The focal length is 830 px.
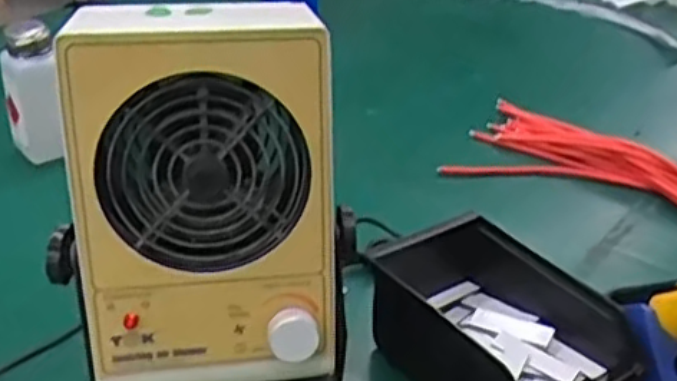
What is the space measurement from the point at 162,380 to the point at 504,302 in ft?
0.810

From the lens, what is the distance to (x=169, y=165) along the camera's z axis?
0.452 metres

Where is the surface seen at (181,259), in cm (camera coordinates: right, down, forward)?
(-8.8, 3.9, 47.2)

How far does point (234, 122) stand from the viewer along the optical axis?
45.2 centimetres

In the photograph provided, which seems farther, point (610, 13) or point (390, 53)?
point (610, 13)

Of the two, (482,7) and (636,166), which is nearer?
(636,166)

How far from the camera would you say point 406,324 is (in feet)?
1.758

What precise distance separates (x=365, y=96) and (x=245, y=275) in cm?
41.5

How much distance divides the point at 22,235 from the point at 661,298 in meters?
0.493

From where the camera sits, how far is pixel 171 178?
454 mm

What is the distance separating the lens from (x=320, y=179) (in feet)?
1.514

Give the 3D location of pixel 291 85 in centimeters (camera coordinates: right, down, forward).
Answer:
(-2.4, -5.5, 43.7)

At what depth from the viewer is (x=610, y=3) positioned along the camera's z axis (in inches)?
43.96

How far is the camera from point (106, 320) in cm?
47.0

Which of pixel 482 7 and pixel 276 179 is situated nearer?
pixel 276 179

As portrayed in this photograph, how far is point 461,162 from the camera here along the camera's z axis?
812 millimetres

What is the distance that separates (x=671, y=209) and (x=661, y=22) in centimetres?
42.5

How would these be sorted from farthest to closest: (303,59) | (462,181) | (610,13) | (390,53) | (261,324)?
(610,13), (390,53), (462,181), (261,324), (303,59)

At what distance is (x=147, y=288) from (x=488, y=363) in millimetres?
198

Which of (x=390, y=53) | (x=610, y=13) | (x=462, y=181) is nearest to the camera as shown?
(x=462, y=181)

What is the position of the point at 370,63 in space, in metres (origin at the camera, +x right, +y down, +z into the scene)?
(0.035, -0.136, 0.897)

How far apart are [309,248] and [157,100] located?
4.60 inches

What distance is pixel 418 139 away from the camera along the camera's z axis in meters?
0.824
